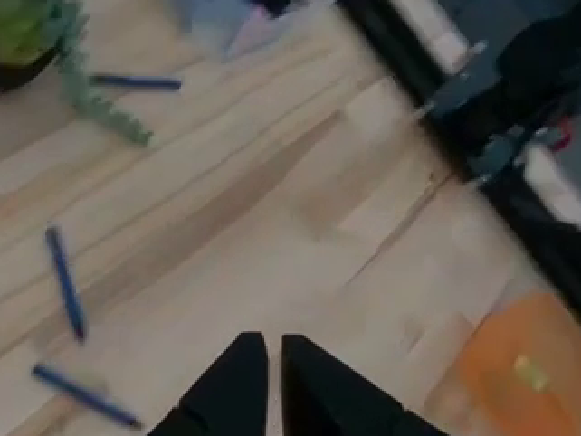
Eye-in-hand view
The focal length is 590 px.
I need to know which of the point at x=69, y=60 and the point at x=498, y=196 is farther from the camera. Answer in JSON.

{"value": "point at x=498, y=196"}

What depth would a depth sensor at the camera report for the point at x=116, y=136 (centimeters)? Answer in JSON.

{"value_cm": 48.5}

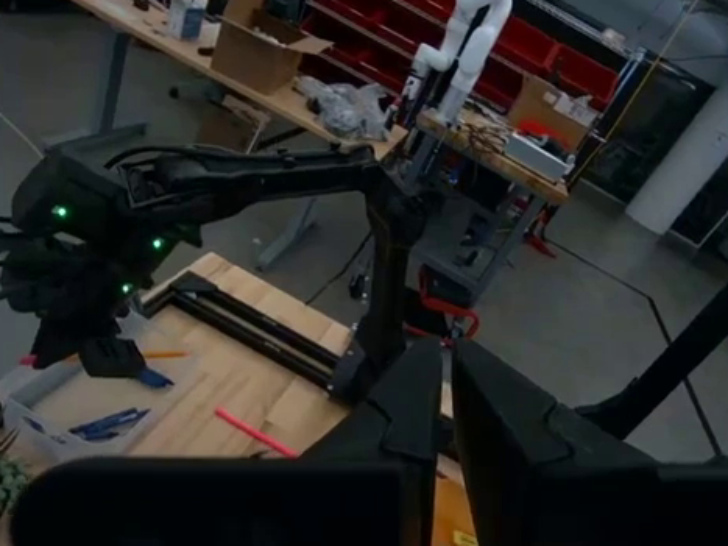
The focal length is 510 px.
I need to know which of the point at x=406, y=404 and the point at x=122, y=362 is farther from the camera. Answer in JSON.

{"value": "point at x=122, y=362"}

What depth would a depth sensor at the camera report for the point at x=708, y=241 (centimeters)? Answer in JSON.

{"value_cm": 565.7}

